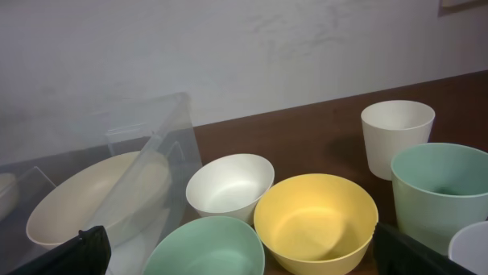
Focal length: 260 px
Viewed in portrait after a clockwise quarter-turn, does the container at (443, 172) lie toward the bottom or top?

bottom

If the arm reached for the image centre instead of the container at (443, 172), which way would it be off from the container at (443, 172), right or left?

left

